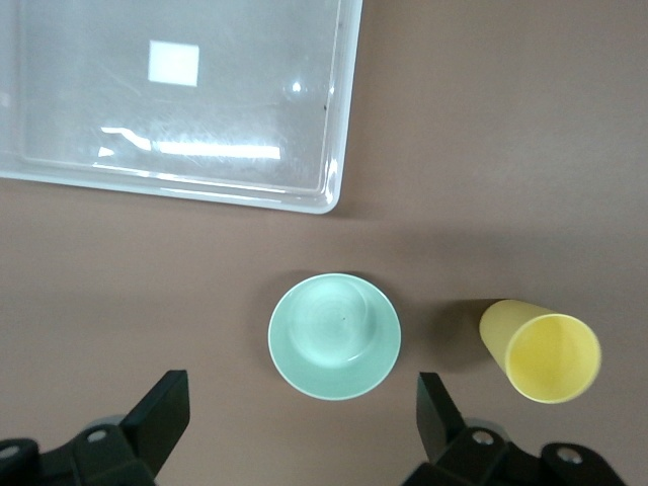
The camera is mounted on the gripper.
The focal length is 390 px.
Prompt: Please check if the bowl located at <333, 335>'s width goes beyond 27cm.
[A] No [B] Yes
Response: A

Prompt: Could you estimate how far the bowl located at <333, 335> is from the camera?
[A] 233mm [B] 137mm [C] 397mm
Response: C

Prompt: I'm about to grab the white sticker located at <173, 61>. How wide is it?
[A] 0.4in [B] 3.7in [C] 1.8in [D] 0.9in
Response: C

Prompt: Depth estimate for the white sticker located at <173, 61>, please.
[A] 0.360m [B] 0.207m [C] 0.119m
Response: A

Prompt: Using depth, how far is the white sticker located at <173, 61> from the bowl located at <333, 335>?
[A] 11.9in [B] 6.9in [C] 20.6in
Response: A

